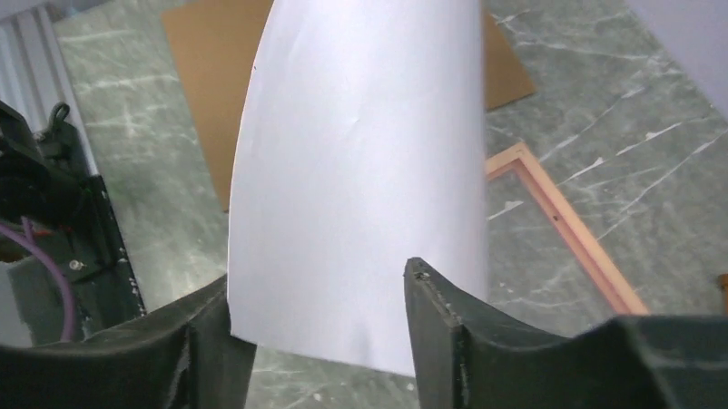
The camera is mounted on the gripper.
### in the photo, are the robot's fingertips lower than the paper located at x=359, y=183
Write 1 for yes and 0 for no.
1

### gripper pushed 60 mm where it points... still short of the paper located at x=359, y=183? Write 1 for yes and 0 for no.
0

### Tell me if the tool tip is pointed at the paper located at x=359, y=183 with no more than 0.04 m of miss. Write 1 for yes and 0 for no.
1

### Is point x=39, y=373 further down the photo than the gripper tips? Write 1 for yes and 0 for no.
1

